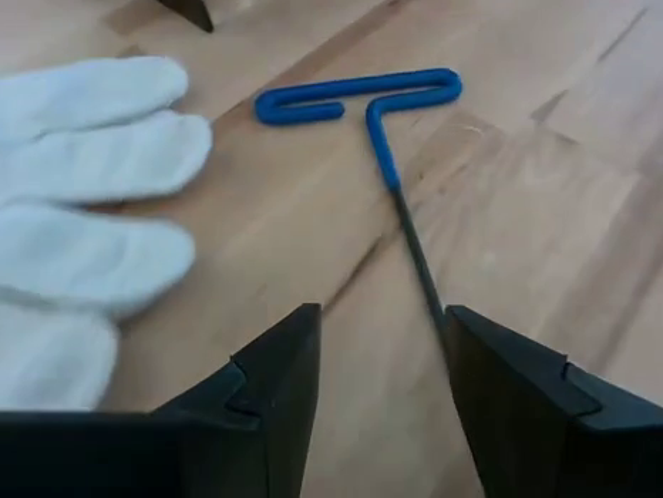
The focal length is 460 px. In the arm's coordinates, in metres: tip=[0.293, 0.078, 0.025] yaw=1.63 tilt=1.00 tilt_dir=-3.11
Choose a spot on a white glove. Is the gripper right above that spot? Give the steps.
White glove: at (32, 242)
Going straight down, the gripper lands at: (375, 358)
Offset right in the picture ≈ -0.097 m
Offset up in the picture ≈ 0.029 m
Picture right, in the arm's axes = (cos(yaw), sin(yaw)) = (cos(1.63), sin(1.63)) = (-0.059, 0.998)
Picture up, in the arm's axes = (-sin(yaw), cos(yaw)) = (-0.998, -0.059)
Move = offset right × picture right + offset up × picture up = -0.097 × (-0.059, 0.998) + 0.029 × (-0.998, -0.059) = (-0.023, -0.099) m
New position = tip + move = (0.293, 0.078) + (-0.023, -0.099) = (0.270, -0.021) m
Length of the move = √((-0.023)² + (-0.099)²) = 0.102 m
Lined up (within 0.02 m)? 0.102 ≥ 0.02, so no
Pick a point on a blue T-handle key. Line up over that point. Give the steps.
Blue T-handle key: at (372, 107)
Going straight down, the gripper lands at: (375, 358)
Offset right in the picture ≈ 0.002 m
Offset up in the picture ≈ 0.093 m
Picture right, in the arm's axes = (cos(yaw), sin(yaw)) = (cos(1.63), sin(1.63)) = (-0.059, 0.998)
Picture up, in the arm's axes = (-sin(yaw), cos(yaw)) = (-0.998, -0.059)
Move = offset right × picture right + offset up × picture up = 0.002 × (-0.059, 0.998) + 0.093 × (-0.998, -0.059) = (-0.093, -0.003) m
New position = tip + move = (0.293, 0.078) + (-0.093, -0.003) = (0.200, 0.075) m
Length of the move = √((-0.093)² + (-0.003)²) = 0.093 m
Lined up already (within 0.02 m)? 0.093 ≥ 0.02, so no
